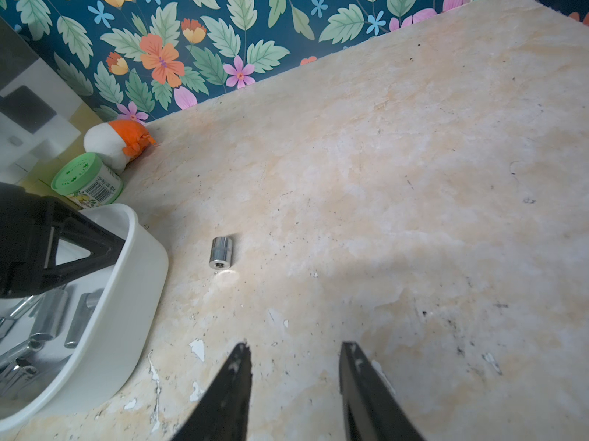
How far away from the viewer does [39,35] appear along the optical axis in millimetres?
395

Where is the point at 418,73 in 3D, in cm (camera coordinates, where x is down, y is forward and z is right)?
(-18.3, 33.2, 16.4)

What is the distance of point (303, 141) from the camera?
0.32m

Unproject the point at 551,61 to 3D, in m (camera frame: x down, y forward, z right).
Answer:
(-0.164, 0.277, 0.282)

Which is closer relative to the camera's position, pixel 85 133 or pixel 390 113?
pixel 390 113

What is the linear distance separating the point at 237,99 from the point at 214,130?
82 millimetres

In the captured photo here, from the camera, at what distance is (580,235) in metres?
0.18

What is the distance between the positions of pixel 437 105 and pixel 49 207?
37.5 centimetres

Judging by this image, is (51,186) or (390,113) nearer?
(390,113)

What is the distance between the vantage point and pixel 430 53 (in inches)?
13.77

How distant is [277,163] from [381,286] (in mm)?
183

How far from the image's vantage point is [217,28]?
15.95 inches

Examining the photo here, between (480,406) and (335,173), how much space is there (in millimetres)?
203

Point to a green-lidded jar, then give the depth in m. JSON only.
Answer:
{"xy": [84, 179], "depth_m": 0.322}

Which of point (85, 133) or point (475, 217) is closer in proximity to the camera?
point (475, 217)

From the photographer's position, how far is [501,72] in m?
0.29

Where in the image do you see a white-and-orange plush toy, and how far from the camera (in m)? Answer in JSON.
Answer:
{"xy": [119, 140], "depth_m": 0.367}

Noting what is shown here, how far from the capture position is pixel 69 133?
0.18 m

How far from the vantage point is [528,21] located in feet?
1.08
